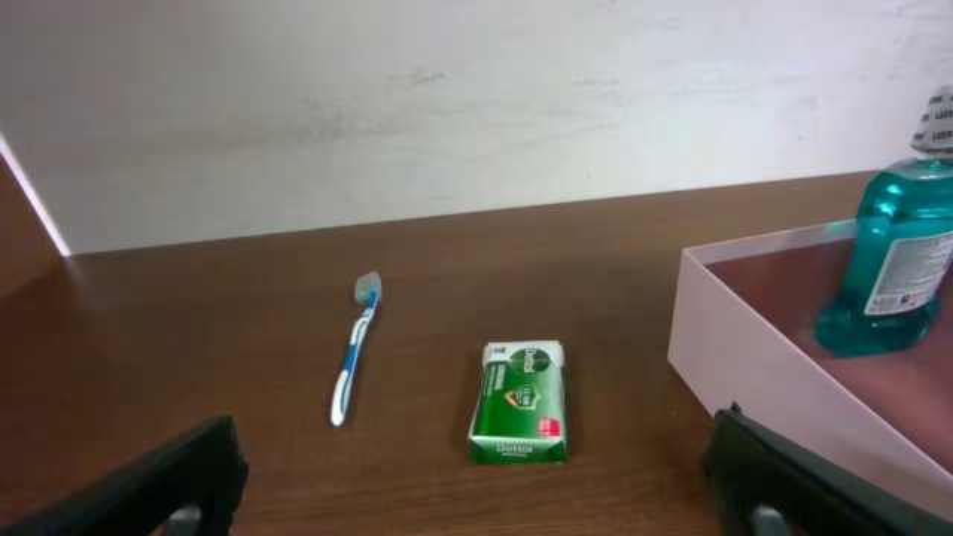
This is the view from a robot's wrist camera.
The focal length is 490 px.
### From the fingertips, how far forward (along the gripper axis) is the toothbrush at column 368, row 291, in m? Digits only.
0.335

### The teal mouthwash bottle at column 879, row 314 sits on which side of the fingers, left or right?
right

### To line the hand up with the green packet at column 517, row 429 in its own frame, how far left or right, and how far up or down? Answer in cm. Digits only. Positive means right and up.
(2.3, -13.3)

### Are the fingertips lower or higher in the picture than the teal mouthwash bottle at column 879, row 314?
lower

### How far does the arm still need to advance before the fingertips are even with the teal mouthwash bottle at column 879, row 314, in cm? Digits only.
18.9

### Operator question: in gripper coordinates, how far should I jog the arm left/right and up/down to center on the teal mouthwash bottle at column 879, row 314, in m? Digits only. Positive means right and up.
(0.254, -0.087)

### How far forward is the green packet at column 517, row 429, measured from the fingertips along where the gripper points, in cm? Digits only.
13.9

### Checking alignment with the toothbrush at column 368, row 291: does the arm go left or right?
left

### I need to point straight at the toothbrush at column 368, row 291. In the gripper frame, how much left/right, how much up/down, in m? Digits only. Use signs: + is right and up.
(-0.105, -0.150)

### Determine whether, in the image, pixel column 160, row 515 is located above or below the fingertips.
below

